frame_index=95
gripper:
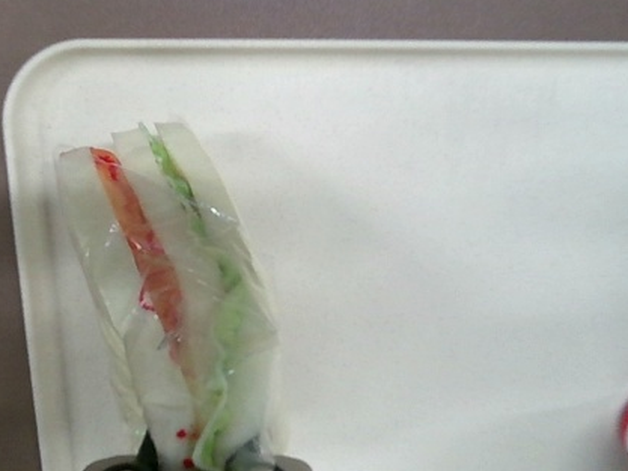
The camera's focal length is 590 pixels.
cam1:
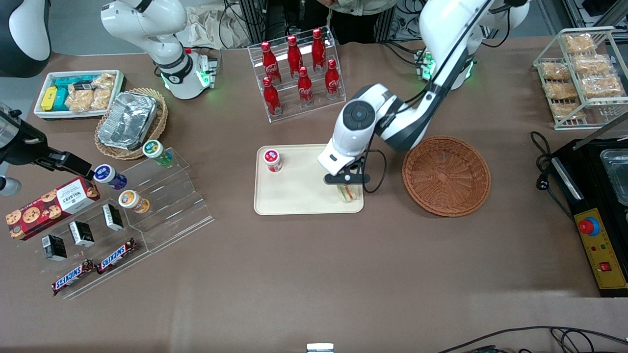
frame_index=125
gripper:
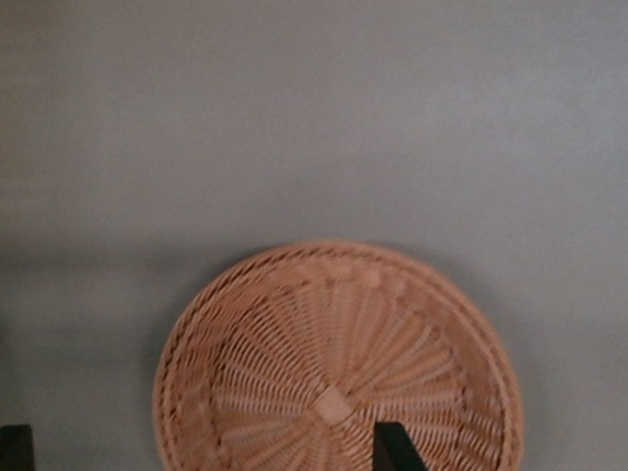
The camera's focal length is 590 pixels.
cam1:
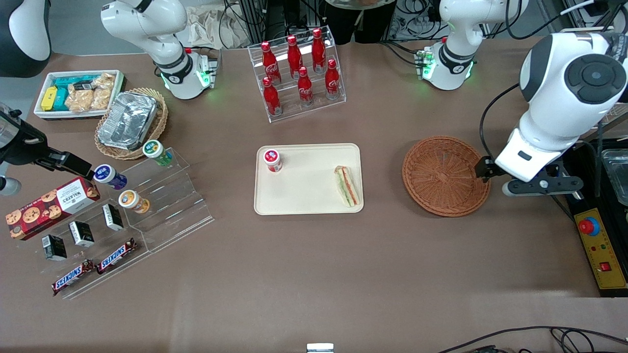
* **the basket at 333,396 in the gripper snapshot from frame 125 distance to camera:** 51 cm
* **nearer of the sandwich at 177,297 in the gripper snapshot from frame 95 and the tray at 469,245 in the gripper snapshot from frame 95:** the sandwich
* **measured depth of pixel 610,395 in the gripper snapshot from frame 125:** 50 cm
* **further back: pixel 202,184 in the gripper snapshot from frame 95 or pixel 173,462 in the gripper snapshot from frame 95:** pixel 202,184 in the gripper snapshot from frame 95
